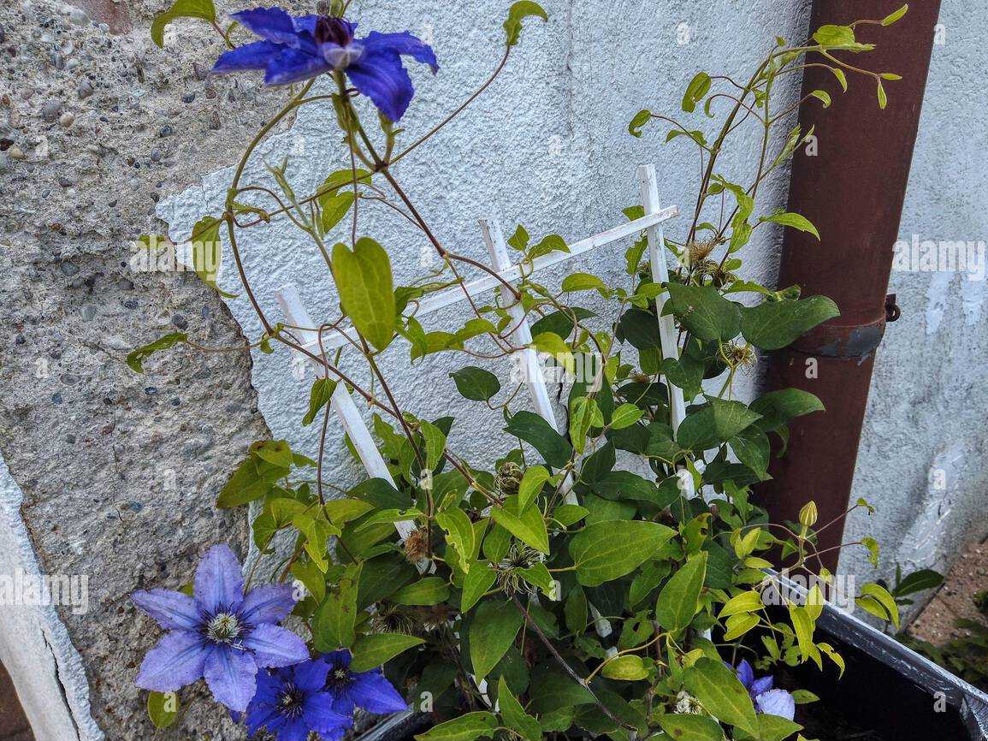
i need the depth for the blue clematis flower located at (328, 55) 50.1 centimeters
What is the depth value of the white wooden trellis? 80.6 centimeters
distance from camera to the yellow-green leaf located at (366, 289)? 51.0 centimeters
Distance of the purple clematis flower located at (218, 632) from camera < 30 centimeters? no
